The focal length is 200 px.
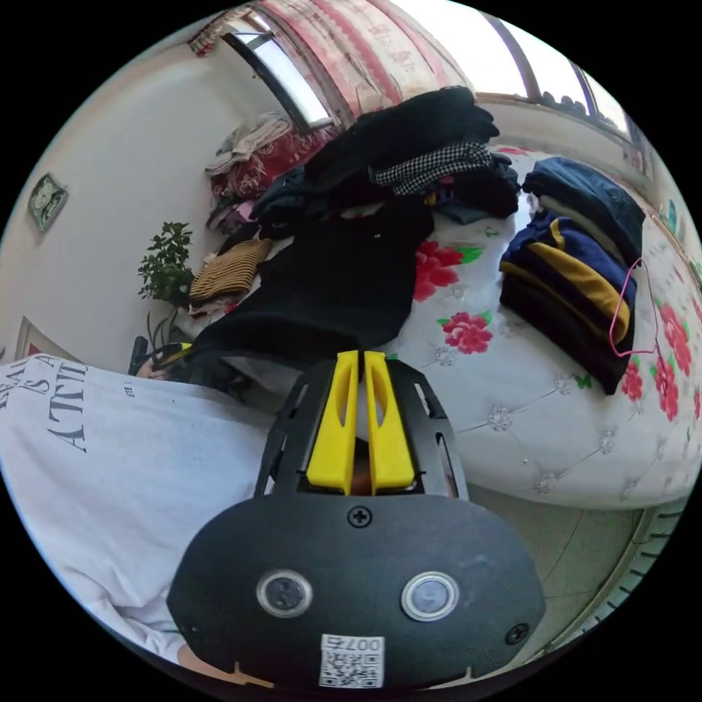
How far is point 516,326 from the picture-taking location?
0.878ft

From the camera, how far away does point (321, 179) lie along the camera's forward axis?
585mm

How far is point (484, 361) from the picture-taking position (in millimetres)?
268

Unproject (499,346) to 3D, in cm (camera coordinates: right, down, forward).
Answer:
(23.1, -1.8, 26.7)

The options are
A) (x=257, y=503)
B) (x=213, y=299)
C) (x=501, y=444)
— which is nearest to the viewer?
(x=257, y=503)

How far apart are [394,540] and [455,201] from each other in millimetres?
657

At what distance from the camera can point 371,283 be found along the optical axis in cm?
42.5

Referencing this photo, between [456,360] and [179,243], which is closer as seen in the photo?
[456,360]

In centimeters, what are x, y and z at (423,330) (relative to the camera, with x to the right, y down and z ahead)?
(12.7, -4.6, 33.3)

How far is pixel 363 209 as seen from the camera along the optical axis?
658 mm

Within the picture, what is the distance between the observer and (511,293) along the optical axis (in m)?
0.273

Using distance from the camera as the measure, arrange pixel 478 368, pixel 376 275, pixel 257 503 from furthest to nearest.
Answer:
pixel 376 275, pixel 478 368, pixel 257 503

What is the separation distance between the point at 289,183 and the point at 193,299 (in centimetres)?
60.2

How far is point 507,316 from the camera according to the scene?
0.281 metres

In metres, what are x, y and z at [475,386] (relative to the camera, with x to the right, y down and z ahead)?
(0.180, 0.040, 0.258)

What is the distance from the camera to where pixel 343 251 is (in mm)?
521

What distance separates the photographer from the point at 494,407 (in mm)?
235

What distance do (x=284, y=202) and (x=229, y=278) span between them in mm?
371

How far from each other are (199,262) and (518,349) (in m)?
1.669

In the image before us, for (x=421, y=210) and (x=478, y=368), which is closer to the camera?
(x=478, y=368)

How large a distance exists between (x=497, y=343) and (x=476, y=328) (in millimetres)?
43

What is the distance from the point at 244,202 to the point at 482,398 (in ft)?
4.983

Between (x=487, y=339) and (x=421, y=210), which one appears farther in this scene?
(x=421, y=210)
